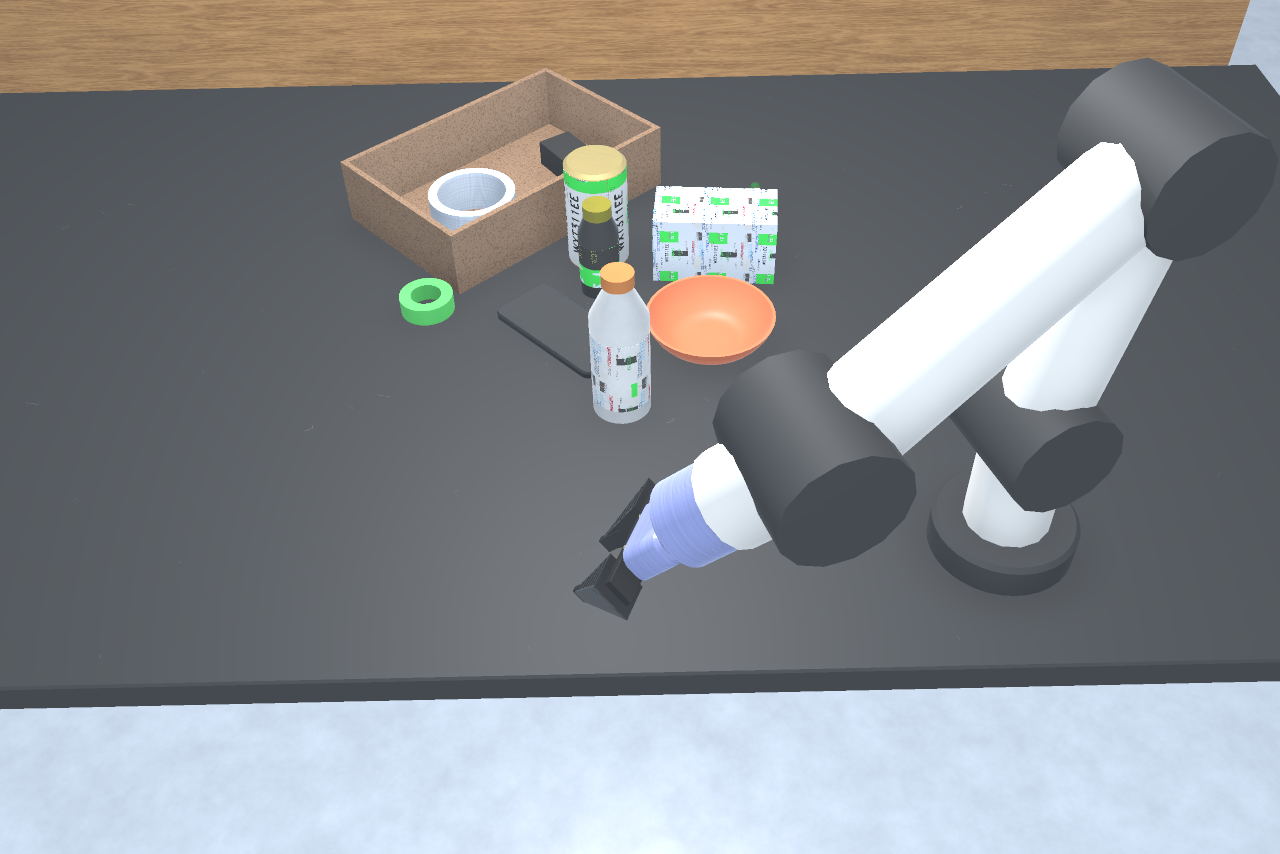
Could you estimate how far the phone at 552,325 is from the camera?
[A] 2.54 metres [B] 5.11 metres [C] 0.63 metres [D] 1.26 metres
[D]
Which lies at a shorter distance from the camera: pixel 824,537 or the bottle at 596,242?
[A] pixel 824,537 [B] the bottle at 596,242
[A]
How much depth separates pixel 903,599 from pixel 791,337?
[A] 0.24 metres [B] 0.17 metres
[A]
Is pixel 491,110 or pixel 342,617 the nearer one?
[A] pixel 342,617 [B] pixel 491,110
[A]
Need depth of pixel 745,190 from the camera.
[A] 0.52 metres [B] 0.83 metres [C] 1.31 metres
[C]
